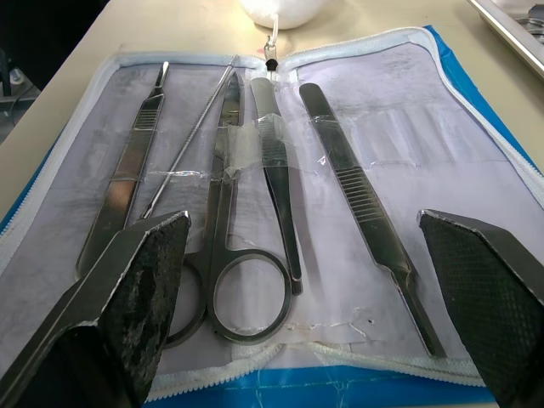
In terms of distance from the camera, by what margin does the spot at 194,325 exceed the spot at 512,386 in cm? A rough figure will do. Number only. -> 3
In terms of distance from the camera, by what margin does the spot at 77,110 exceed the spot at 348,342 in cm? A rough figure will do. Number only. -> 6
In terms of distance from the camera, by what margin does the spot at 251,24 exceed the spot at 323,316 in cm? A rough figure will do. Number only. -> 13
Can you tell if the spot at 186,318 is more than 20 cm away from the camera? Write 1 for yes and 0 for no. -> 0
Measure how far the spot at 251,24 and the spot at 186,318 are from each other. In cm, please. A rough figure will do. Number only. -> 20
